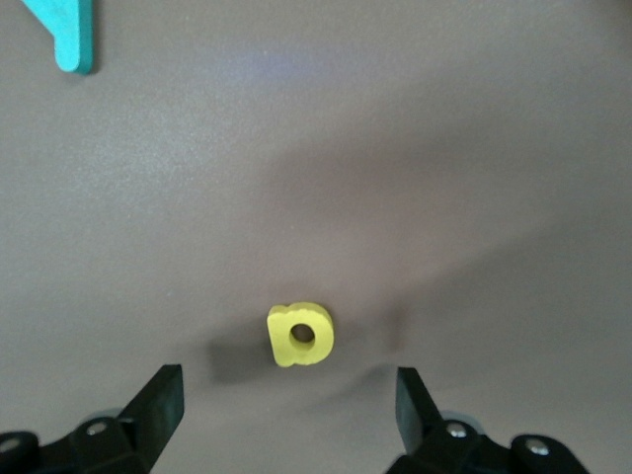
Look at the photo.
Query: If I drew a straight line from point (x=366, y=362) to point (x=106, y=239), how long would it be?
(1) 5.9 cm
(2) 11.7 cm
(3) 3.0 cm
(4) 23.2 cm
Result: 2
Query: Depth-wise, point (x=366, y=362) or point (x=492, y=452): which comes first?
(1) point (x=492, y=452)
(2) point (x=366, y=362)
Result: 1
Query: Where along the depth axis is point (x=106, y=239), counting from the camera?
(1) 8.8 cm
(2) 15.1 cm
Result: 2
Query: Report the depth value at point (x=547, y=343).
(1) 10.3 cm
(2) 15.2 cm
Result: 2
